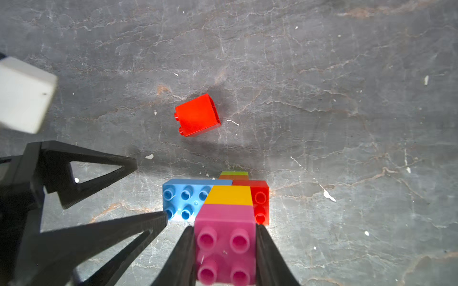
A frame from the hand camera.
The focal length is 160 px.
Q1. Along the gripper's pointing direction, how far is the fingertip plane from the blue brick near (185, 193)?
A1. Around 1.9 inches.

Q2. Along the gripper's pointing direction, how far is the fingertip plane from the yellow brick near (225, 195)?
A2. Around 0.9 inches.

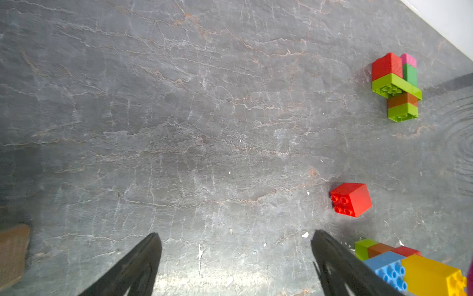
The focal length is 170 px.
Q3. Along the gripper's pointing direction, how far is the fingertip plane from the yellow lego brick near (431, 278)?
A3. Around 1.6 inches.

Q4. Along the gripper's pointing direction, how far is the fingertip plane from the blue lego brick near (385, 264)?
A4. Around 2.3 inches.

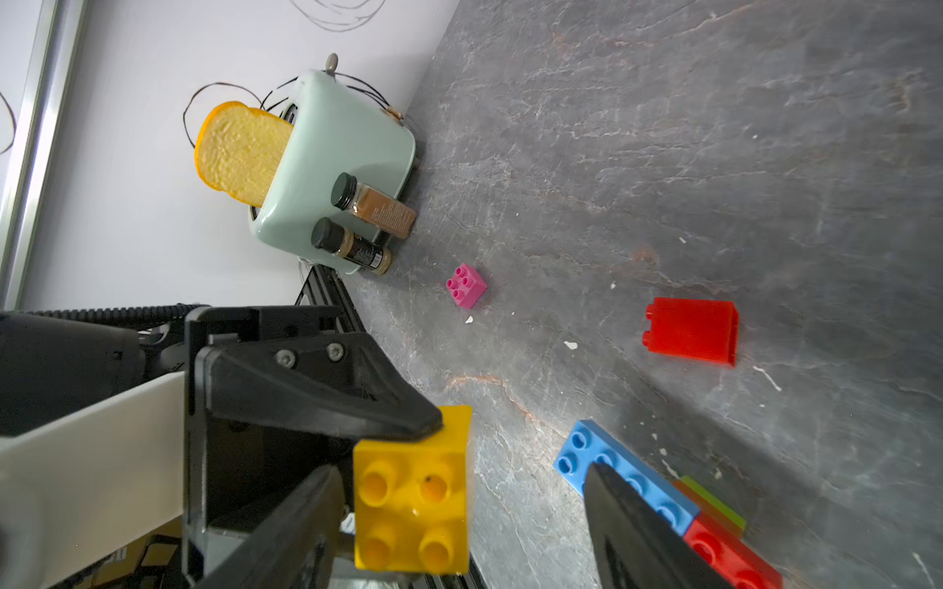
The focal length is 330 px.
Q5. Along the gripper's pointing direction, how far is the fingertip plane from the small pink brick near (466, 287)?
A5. Around 9.5 inches.

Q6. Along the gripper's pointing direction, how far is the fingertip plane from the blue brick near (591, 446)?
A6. Around 2.6 inches.

